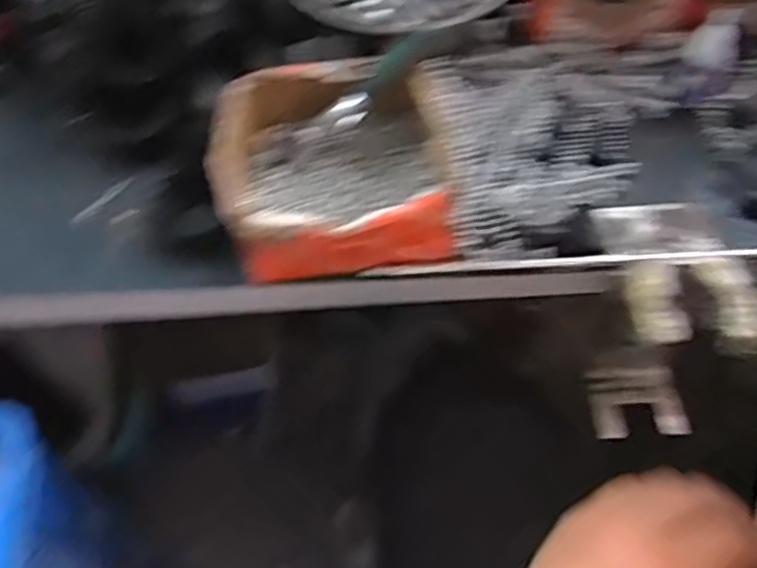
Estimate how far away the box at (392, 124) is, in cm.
51.5
